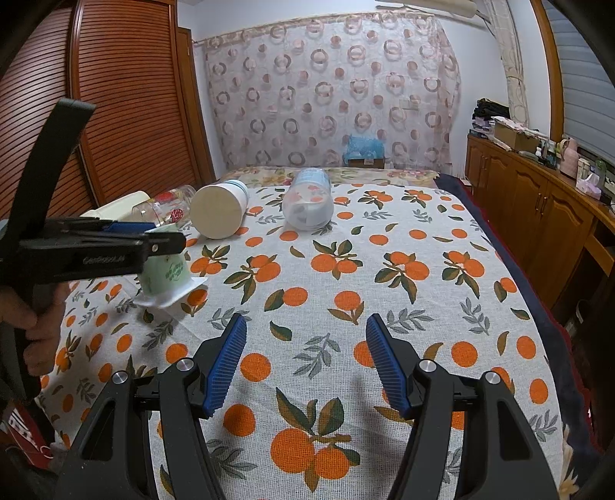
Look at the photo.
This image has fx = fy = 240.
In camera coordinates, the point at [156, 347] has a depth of 161mm.
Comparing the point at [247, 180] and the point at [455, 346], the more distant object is the point at [247, 180].
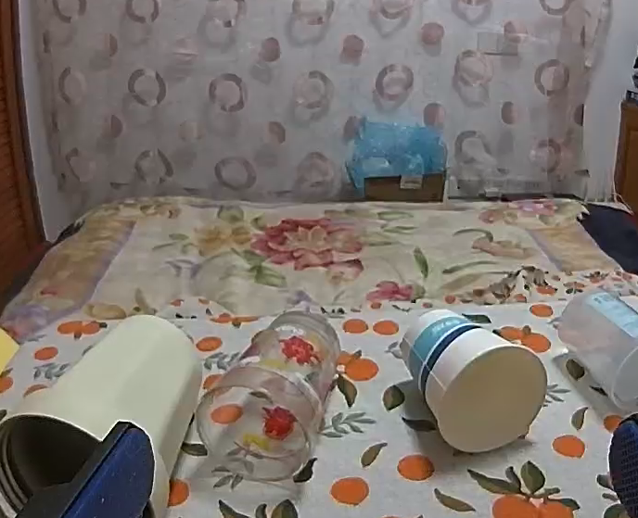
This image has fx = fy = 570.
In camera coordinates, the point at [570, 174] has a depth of 2184mm.
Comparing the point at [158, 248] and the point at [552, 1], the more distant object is the point at [552, 1].
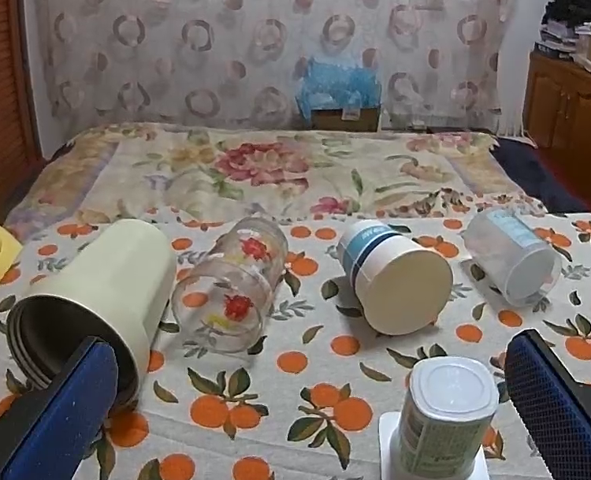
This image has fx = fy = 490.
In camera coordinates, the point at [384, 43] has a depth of 2076mm.
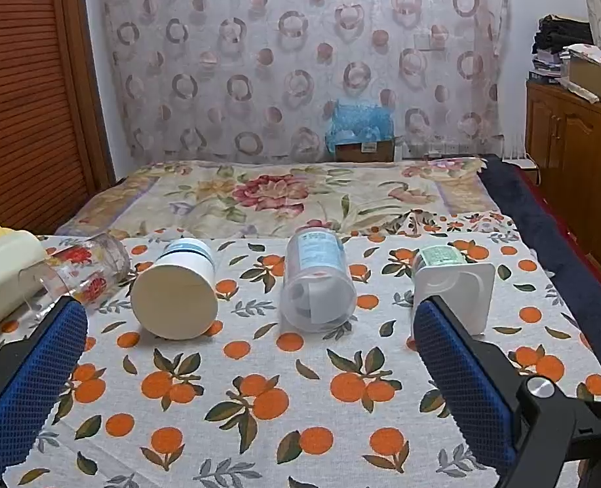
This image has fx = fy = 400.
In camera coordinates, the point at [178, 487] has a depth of 201mm.
